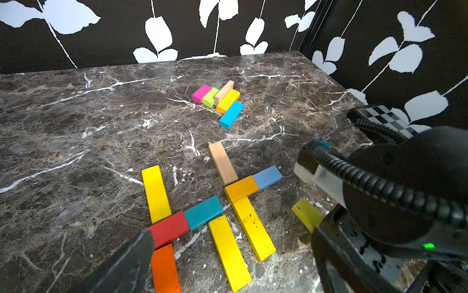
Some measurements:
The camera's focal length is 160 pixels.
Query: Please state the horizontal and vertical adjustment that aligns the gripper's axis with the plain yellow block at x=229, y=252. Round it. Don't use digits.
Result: Zero centimetres to the left; sixteen centimetres down
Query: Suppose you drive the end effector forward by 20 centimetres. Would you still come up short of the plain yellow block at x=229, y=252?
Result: No
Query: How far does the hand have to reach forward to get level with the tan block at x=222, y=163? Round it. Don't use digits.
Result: Twenty-one centimetres
